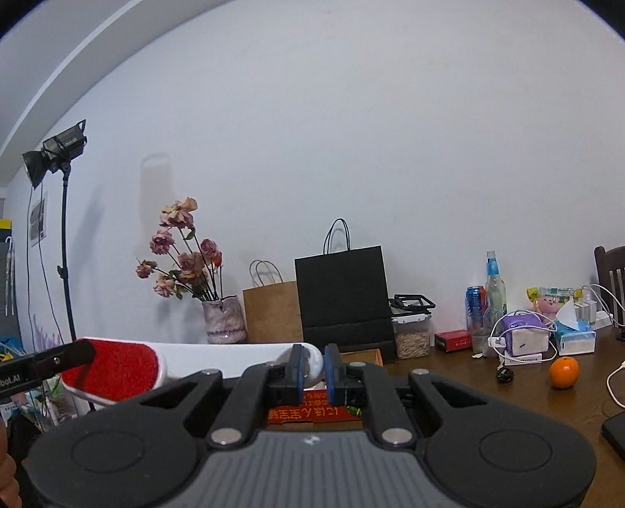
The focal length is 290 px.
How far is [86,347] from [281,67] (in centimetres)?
117.3

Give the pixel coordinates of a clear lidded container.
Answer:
(411,333)

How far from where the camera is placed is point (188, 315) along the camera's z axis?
3.480 ft

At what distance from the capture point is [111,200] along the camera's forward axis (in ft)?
3.798

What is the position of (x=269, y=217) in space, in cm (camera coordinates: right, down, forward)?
(-14.8, -21.6, 95.4)

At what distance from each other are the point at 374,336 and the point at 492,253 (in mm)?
441

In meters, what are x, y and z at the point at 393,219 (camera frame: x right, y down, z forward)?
(0.245, -0.191, 0.857)

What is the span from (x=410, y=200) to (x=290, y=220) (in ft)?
1.285

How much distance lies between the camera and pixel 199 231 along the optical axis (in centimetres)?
102.6

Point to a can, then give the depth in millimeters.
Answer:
(474, 299), 763 millimeters

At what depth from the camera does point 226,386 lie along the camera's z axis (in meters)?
0.089

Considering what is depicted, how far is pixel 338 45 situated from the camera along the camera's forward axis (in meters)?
0.856

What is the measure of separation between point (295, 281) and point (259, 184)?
37.0 centimetres

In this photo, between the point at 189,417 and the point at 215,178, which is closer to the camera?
the point at 189,417

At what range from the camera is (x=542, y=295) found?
68.3 cm

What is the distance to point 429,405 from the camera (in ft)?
0.227

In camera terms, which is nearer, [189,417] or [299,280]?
[189,417]

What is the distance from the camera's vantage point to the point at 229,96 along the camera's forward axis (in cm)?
97.5

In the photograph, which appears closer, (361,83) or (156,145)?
(361,83)

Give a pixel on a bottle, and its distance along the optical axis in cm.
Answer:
(495,289), 74.4 cm
